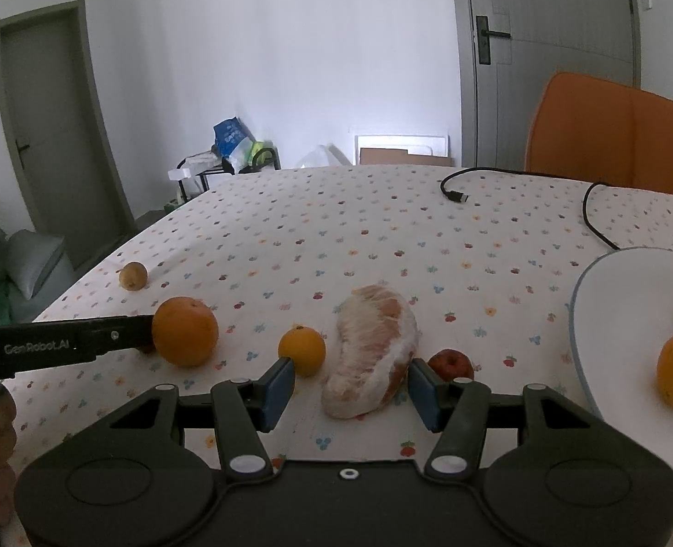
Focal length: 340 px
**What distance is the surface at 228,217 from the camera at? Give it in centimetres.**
38.3

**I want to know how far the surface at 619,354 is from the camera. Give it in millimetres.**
131

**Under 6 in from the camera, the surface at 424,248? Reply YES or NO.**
NO

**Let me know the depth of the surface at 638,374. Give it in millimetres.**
123

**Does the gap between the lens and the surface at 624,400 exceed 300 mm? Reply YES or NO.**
NO

